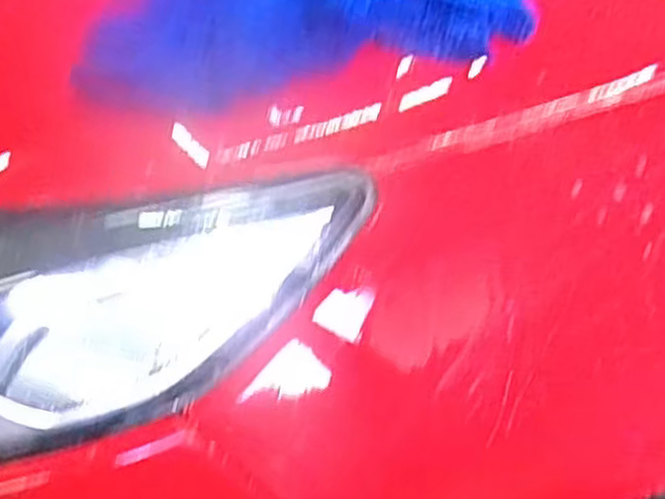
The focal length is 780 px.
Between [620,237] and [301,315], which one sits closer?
[301,315]

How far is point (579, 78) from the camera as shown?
0.420m

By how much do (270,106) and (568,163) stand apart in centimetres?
15.1

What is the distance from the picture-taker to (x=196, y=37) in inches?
15.27

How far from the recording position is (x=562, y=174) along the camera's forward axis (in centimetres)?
41.0

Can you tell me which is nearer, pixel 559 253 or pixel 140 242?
pixel 140 242

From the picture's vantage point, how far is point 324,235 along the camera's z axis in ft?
1.231

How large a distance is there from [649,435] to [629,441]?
1.4cm

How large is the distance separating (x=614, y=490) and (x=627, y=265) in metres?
0.131

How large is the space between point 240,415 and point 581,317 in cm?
17.8

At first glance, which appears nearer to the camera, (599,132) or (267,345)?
(267,345)

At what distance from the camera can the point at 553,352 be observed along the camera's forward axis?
405mm

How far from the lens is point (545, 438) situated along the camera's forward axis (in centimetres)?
41.7

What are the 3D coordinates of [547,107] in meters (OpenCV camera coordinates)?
(0.104, -0.069, 0.413)

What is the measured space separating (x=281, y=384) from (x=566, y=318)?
148 mm

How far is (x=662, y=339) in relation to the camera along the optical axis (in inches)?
16.97

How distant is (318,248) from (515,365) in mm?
115

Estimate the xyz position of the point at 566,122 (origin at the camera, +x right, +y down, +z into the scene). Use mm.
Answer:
(114, -61, 414)

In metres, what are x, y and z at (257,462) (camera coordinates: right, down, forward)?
(-0.036, 0.101, 0.362)

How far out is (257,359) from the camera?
1.201 ft

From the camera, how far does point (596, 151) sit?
16.45 inches
